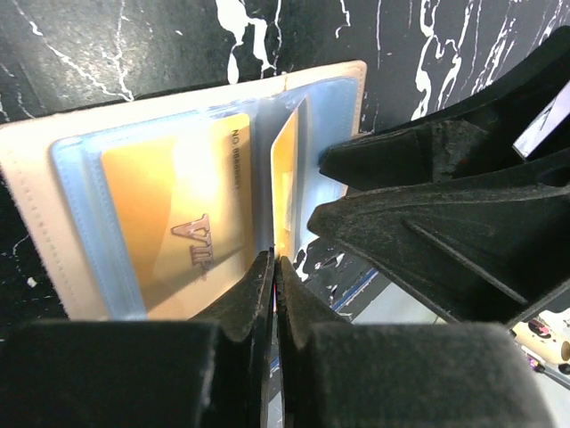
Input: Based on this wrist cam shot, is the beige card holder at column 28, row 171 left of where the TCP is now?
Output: Yep
